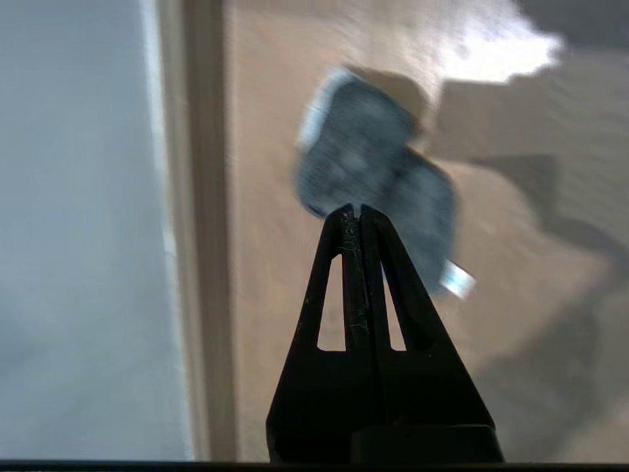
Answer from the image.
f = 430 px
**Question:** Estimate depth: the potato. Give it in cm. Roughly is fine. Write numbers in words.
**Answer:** Not in the image

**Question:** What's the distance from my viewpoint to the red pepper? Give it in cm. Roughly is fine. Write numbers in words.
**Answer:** No red pepper in view

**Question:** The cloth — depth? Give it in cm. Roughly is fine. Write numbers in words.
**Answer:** Twenty-six centimetres

